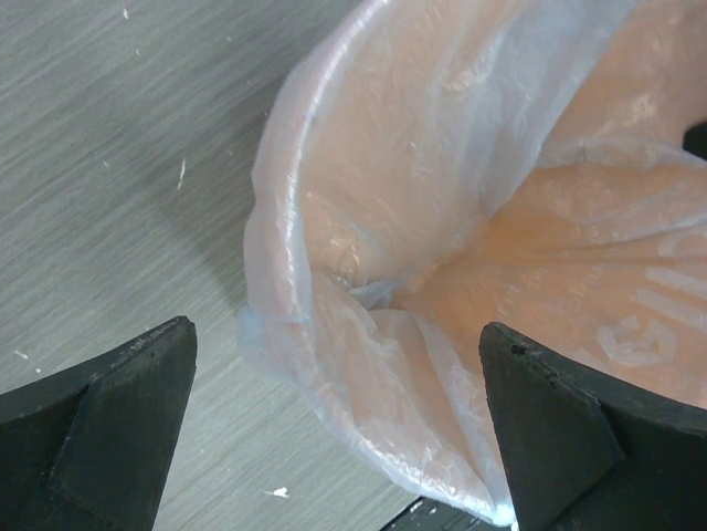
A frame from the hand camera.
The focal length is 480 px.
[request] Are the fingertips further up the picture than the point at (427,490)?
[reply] Yes.
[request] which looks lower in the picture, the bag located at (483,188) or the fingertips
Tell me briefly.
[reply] The fingertips are lower in the picture.
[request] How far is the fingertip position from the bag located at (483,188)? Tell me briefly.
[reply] Roughly 0.248 m.
